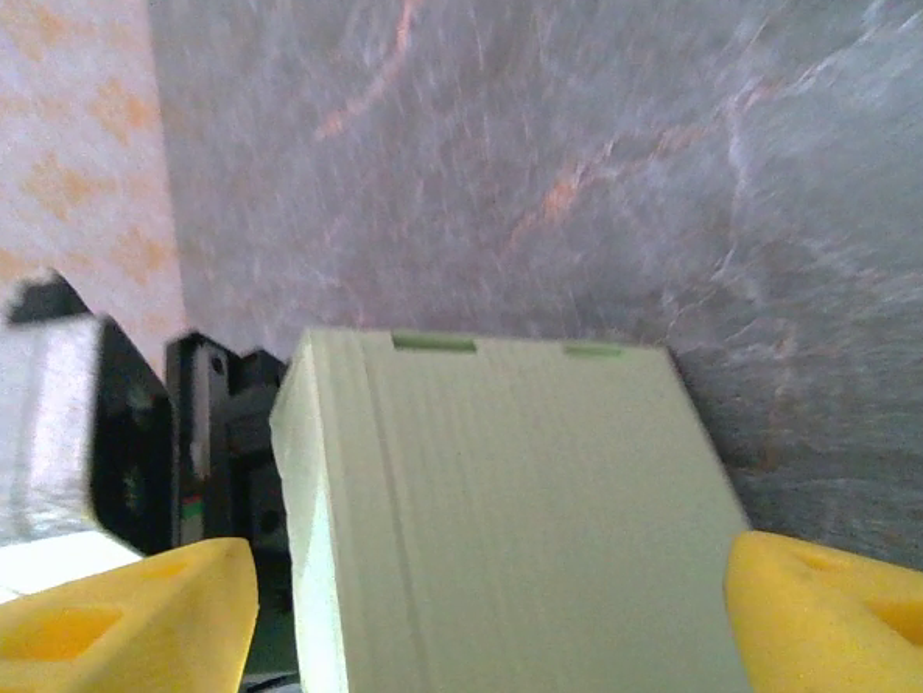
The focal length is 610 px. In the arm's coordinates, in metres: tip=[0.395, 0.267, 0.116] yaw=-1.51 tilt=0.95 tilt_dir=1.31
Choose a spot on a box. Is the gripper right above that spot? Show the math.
Box: pixel (515, 517)
Spot straight below the gripper: (794, 430)
Error right in the image ≈ -0.014 m
Error up in the image ≈ -0.004 m
Image right, in the arm's axes = (cos(yaw), sin(yaw)) = (cos(-1.51), sin(-1.51)) = (0.061, -0.998)
Image up, in the arm's axes = (-sin(yaw), cos(yaw)) = (0.998, 0.061)
Move = error right × image right + error up × image up = -0.014 × (0.061, -0.998) + (-0.004) × (0.998, 0.061) = (-0.005, 0.014) m
Goal = tip + move = (0.395, 0.267) + (-0.005, 0.014) = (0.390, 0.281) m
Distance to move = √((-0.005)² + 0.014²) = 0.015 m
Lined up (within 0.02 m)? 0.015 < 0.02, so yes
